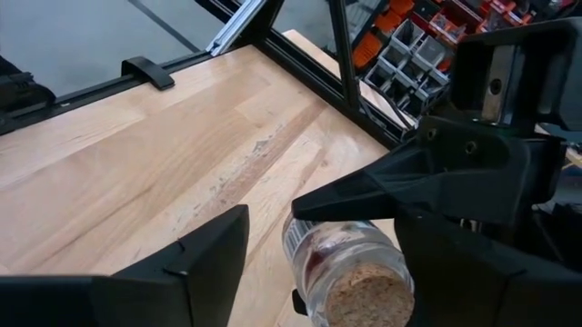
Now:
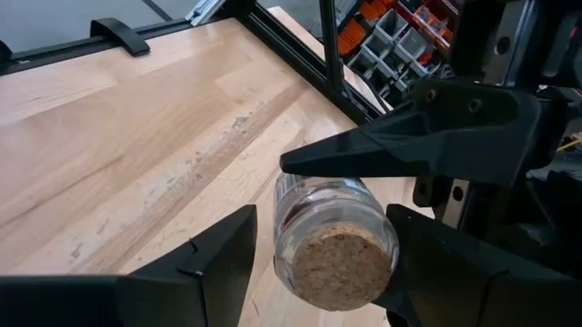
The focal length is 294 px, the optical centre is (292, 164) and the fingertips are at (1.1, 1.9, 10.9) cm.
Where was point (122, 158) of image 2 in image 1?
[152, 188]
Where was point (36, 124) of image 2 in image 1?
[77, 161]
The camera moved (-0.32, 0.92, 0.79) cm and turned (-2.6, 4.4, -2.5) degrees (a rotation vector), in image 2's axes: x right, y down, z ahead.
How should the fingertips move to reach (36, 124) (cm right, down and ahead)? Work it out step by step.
Match in image 1: (77, 161)
Lens distortion: small
Corrected for the turn = (77, 161) rotated by (2.6, -4.4, 2.5) degrees = (40, 137)
Parallax in y = 137 − 124 = 13 px
Pixels from centre = 137 − 164 = -27 px
Depth = (focal length × move down − pixels from centre × move ahead) / parallax = (294 × 0.92 − (-27) × 0.79) / 13 = (270.48 − (-21.33)) / 13 = 291.81 / 13 = 22.4 cm
Right of the camera ≈ -19.8 cm
Down from the camera ≈ -3.1 cm
From the fingertips = (right, down, depth) − fingertips = (-19.8, -3.1, 22.4) − (1.1, 1.9, 10.9) = (-20.9, -5.0, 11.5) cm
Between the fingers? no
